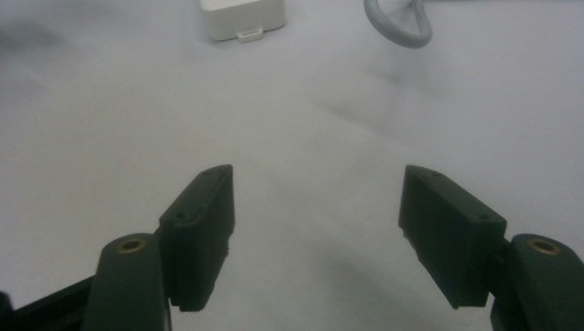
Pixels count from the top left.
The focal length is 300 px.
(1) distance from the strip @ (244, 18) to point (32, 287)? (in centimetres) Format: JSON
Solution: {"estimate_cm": 22.6}
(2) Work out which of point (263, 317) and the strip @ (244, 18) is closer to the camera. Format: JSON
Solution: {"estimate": "point (263, 317)"}
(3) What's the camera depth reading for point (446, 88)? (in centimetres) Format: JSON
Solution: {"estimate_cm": 20.0}
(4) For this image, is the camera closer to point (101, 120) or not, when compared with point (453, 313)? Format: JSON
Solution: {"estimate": false}
